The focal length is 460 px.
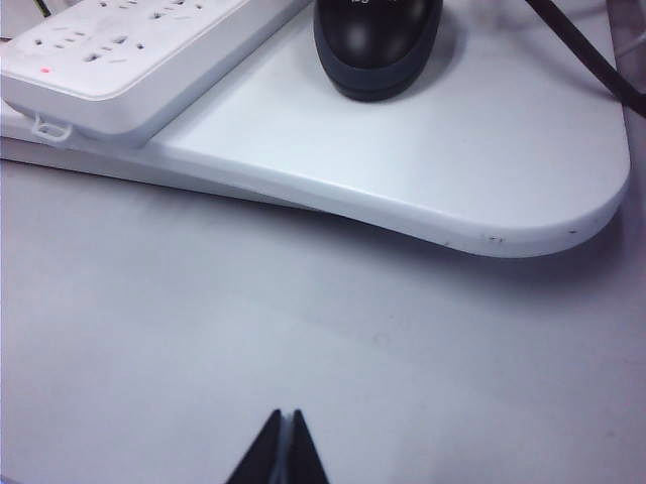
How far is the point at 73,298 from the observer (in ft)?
0.713

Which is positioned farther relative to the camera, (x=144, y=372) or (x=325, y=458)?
(x=144, y=372)

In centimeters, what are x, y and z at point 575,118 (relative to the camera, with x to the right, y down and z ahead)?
(10.1, -5.0, 18.8)

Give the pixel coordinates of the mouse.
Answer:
[377,45]

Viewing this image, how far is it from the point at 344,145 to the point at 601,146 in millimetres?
99

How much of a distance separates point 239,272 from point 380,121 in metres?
0.095

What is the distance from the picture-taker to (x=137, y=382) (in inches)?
7.36

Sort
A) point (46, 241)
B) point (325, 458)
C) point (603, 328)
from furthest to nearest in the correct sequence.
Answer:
point (46, 241)
point (603, 328)
point (325, 458)

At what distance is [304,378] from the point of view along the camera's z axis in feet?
0.597

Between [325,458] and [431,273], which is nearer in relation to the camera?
[325,458]

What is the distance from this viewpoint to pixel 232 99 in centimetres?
21.9

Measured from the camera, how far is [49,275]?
228 millimetres

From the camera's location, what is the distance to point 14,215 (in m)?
0.260

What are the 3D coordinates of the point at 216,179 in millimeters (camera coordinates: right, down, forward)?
(-49, -26, 201)

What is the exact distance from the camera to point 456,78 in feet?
0.705

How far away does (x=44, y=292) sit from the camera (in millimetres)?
222

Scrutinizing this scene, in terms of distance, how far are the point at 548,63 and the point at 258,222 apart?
159mm

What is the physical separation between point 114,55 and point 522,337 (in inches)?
8.40
